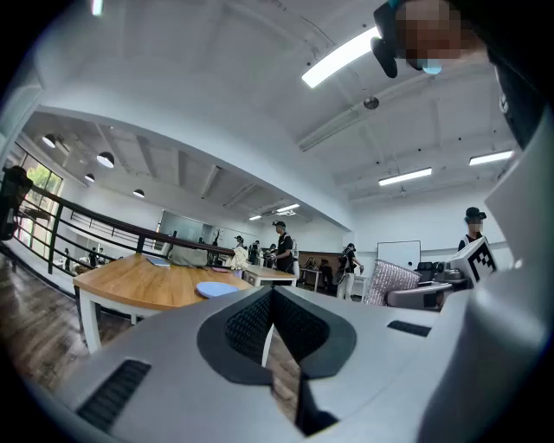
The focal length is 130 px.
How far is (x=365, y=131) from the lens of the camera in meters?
2.058

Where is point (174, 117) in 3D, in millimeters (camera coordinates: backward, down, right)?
(-1214, -1429, -1374)

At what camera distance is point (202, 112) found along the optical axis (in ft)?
4.845

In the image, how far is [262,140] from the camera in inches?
84.28

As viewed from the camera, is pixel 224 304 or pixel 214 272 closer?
pixel 224 304

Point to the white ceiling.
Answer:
(215, 87)

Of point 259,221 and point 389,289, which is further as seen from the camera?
point 259,221

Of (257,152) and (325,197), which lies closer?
(257,152)

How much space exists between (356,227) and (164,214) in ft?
25.995

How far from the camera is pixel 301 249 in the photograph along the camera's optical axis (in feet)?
17.574

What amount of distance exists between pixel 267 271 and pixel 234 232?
14.794ft

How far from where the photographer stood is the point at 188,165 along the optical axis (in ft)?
12.933

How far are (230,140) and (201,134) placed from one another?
0.448 metres

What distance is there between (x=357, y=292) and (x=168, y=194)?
27.052ft

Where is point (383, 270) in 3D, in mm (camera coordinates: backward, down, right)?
(-167, 78, 175)

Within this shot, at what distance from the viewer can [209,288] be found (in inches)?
24.97

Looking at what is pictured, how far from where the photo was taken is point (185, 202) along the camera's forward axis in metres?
5.355

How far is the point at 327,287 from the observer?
3.802 meters
